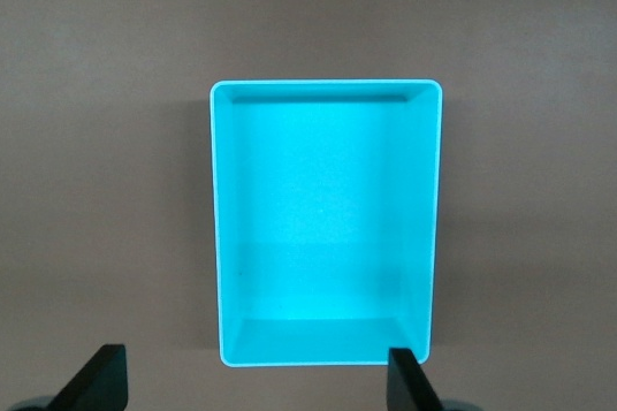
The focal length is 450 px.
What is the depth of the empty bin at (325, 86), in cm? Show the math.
True span: about 32.0 cm
Opposite edges: (326, 80), (326, 365)
Span in the image = 365 - 80 = 285 px
Distance = focal length * true span / span in the image = 450 * 32.0 / 285 = 50.5 cm
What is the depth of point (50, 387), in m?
0.621
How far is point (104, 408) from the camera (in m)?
0.132
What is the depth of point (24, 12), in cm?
53.8
